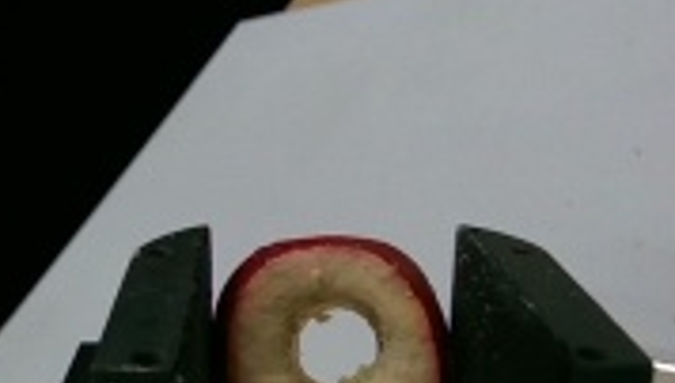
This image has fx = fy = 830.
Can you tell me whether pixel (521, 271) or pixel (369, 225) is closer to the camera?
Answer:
Pixel (521, 271).
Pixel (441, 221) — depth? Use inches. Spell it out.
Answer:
Thirteen inches.
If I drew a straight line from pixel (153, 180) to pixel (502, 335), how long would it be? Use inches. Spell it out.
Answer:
Eighteen inches.
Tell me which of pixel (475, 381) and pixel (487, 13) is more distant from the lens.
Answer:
Pixel (487, 13).
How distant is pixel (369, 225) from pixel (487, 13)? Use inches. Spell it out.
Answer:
Five inches.
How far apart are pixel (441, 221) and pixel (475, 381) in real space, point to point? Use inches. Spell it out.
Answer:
Nine inches.
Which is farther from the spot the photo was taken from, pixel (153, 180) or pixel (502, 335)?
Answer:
Pixel (153, 180).
